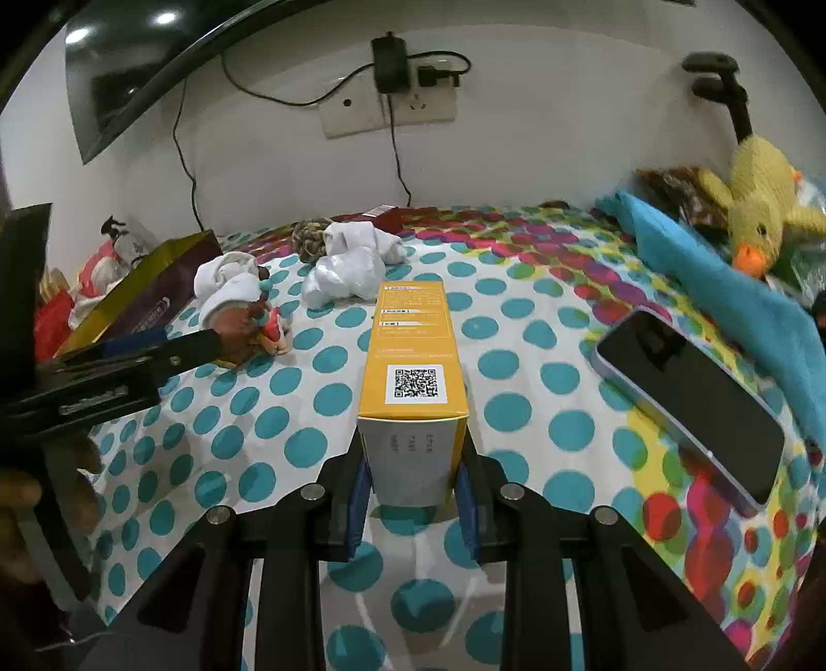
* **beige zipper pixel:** not found
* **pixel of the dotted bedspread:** (x=517, y=413)
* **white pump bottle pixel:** no white pump bottle in this image
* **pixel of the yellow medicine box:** (x=413, y=356)
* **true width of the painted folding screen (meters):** no painted folding screen in this image
